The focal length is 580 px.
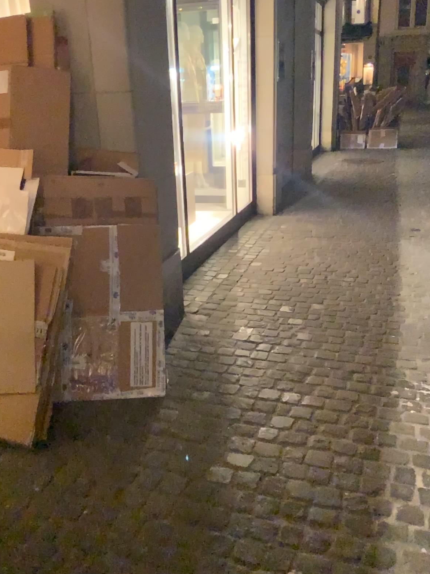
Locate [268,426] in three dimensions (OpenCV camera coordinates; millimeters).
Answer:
(226, 590, 2454)

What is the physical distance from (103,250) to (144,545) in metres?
1.35

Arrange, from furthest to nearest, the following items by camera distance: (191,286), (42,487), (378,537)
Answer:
(191,286), (42,487), (378,537)

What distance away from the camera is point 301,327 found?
3.44m

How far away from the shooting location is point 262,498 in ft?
6.66

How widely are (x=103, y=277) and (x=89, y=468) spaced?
2.90 feet

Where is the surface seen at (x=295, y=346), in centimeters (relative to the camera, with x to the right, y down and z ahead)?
(44, 33, 319)

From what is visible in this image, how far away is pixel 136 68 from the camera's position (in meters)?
2.82

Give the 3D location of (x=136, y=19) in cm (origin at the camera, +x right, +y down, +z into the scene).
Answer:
(-37, -126, 277)

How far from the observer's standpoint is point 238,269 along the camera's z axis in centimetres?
456

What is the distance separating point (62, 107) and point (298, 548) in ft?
7.11

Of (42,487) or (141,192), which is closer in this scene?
(42,487)

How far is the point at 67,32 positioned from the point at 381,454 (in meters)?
2.35

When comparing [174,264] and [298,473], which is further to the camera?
[174,264]

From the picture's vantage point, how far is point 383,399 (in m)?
2.65

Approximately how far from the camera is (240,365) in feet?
9.81

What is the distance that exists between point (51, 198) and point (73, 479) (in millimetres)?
1294

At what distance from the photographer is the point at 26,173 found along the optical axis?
2.63m

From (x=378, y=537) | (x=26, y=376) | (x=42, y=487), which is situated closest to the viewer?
(x=378, y=537)

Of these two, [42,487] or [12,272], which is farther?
[12,272]

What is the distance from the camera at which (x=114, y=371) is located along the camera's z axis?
2698mm

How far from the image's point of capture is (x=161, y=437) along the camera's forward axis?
7.85 ft

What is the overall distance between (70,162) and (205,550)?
191 centimetres
